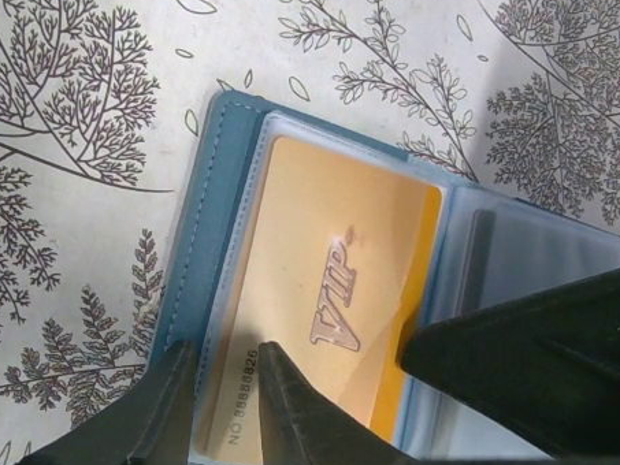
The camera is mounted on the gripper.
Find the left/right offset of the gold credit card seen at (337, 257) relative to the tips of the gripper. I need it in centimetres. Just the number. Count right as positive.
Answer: 3.0
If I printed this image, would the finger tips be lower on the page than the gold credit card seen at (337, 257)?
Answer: yes
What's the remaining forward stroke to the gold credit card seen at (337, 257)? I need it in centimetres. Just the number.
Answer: 2.7
